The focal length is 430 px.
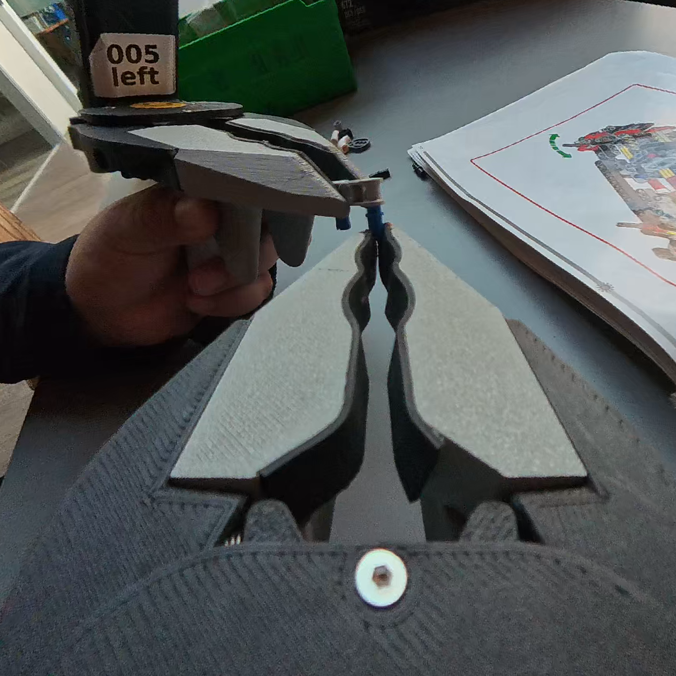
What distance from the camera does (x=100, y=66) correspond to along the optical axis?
19.9 cm

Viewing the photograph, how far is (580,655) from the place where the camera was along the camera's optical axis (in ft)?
0.15

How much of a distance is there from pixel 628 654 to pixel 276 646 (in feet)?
0.12

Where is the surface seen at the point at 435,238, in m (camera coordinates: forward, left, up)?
(0.256, -0.063, 0.064)

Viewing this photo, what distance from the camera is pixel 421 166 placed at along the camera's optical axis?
0.995 feet

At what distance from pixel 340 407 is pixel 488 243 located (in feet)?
0.63

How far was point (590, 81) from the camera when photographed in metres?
0.28

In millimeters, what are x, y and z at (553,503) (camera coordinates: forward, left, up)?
(63, -32, -23)

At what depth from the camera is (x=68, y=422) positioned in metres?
0.28

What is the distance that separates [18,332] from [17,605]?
0.912 ft

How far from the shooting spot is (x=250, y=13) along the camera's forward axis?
53.2cm

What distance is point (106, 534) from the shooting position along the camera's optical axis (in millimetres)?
65

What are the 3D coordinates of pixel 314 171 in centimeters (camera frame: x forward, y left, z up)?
(13.3, 0.6, 5.5)

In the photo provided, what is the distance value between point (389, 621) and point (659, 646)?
0.092 feet

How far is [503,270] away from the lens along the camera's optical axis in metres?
0.22

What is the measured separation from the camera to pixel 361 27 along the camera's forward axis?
0.56 meters
